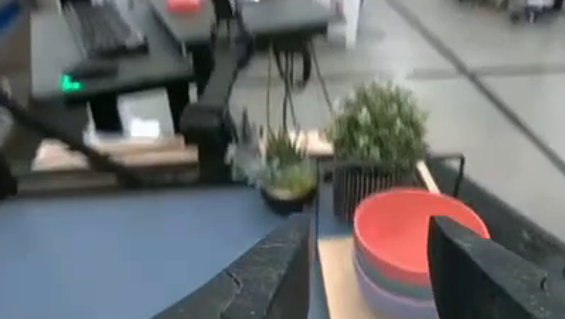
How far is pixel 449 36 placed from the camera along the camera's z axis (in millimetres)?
4293

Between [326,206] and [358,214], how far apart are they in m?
0.268

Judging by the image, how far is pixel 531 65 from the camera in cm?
374.8

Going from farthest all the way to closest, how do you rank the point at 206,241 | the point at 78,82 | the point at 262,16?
the point at 262,16, the point at 78,82, the point at 206,241

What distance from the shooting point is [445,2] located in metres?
4.965

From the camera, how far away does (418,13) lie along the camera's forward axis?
4.774 metres

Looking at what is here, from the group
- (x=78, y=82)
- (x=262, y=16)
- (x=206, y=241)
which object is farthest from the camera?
(x=262, y=16)

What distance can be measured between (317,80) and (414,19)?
1.849 m

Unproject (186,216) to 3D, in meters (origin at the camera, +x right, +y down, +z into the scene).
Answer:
(-0.170, 0.102, 0.842)

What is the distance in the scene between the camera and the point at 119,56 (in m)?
1.276

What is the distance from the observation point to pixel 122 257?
2.491 ft

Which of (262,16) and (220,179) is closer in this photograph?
(220,179)

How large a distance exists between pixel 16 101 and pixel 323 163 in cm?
52.8

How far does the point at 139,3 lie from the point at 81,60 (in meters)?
0.527

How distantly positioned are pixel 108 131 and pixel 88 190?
0.338 m

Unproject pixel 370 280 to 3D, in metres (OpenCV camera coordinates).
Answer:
(0.104, 0.141, 0.531)

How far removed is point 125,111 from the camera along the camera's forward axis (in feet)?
4.070

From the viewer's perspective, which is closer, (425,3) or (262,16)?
(262,16)

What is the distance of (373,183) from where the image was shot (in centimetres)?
70.2

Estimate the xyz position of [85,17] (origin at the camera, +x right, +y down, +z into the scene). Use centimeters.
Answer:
(-61.3, -44.5, 148.7)

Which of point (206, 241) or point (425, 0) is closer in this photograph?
point (206, 241)

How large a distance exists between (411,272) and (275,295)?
17.78 inches

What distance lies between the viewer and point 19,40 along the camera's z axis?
310.6 cm
